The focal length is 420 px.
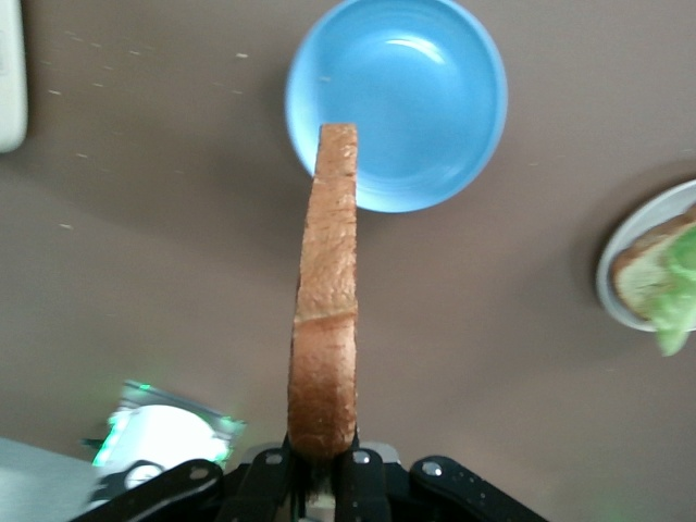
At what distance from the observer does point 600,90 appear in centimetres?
38.8

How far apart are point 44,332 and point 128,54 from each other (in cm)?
42.4

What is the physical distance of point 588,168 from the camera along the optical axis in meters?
0.42

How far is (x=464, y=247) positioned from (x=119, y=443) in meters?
0.57

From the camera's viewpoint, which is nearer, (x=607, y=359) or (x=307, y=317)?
(x=307, y=317)

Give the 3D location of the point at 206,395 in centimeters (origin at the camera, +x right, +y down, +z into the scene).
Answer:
(-22.4, 19.9, 64.6)

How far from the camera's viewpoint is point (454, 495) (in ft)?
0.32

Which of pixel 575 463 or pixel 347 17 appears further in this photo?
pixel 575 463

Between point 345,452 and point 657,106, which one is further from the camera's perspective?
point 657,106

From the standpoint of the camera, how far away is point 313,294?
0.406ft

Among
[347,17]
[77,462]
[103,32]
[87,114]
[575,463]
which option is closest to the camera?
[347,17]

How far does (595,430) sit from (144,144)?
72.5 centimetres

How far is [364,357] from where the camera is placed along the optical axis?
58.3 cm

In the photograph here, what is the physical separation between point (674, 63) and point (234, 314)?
0.54 metres

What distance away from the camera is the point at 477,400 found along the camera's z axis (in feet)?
2.02

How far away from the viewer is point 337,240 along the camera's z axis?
13.8cm

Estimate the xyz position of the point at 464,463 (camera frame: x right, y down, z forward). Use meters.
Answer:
(0.188, 0.329, 0.697)

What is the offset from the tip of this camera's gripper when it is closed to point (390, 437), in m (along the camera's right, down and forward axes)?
(0.073, 0.213, 0.508)

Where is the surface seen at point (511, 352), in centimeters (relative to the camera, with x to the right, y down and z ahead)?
(21.4, 11.7, 56.2)

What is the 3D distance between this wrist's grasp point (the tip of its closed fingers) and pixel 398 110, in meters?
0.32

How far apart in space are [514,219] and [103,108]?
0.45 meters

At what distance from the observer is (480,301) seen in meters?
0.52

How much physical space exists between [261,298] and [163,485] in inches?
17.39

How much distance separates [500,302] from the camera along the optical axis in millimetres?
520

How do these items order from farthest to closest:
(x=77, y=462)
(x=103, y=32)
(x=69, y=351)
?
1. (x=77, y=462)
2. (x=69, y=351)
3. (x=103, y=32)

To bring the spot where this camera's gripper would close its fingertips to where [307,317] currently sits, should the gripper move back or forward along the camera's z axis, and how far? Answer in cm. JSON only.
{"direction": "back", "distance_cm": 4.5}

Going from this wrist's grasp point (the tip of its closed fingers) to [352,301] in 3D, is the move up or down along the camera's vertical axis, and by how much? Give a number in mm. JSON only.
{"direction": "up", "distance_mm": 52}
